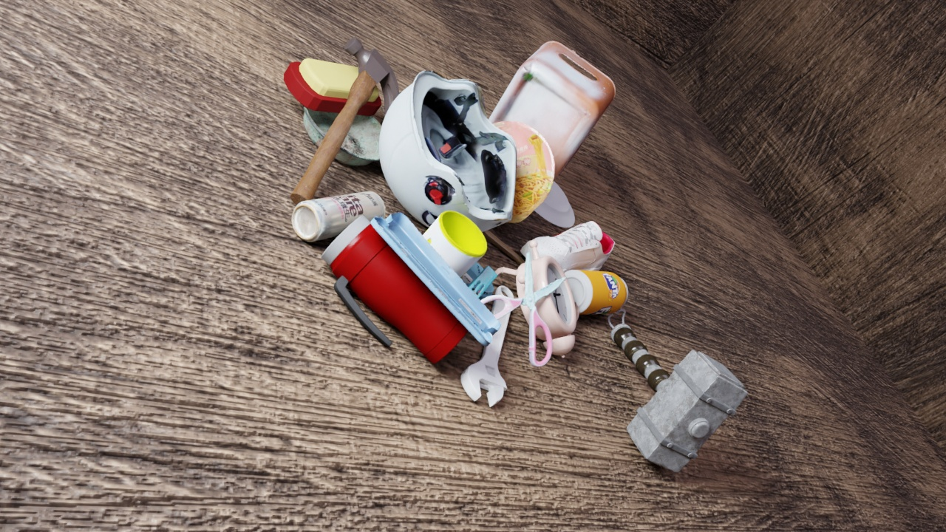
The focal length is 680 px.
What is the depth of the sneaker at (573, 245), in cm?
126.5
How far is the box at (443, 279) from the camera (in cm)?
85.9
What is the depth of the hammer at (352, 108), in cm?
99.6
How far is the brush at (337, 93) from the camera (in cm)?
107.3
